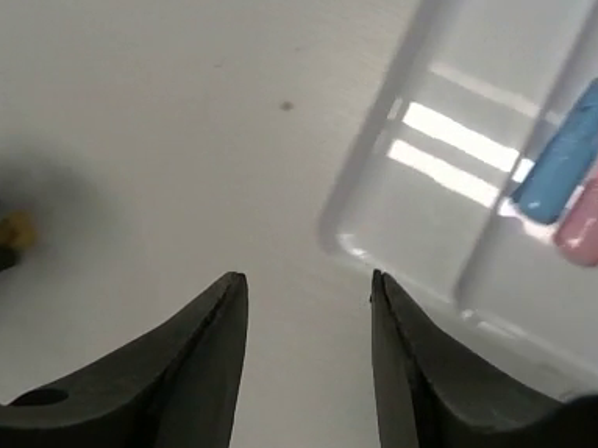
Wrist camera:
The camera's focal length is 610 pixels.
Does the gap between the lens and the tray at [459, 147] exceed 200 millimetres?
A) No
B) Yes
B)

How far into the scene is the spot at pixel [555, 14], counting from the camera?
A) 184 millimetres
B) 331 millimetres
B)

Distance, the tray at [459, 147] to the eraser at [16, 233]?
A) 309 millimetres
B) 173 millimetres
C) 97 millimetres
A)

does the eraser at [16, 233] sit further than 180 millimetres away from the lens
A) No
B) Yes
B)

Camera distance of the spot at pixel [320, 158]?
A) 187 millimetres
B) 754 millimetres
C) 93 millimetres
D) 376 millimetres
D)

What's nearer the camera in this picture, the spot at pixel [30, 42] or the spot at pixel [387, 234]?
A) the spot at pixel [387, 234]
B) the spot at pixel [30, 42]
A)

